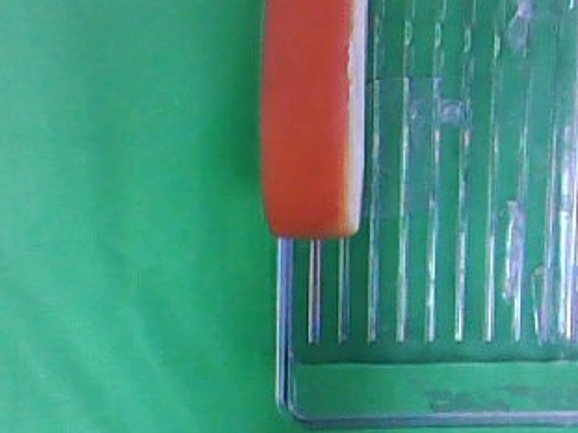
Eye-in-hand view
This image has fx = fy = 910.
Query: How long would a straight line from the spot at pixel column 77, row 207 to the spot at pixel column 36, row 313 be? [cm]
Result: Estimated: 4.1 centimeters.
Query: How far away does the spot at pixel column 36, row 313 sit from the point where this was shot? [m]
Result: It's 0.331 meters away.
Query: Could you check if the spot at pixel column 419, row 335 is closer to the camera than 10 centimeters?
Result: No.
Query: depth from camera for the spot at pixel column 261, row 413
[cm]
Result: It's 34.4 centimeters away.
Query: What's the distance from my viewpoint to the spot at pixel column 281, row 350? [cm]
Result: 33.7 centimeters from the camera.
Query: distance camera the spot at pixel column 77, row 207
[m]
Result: It's roughly 0.329 meters from the lens.
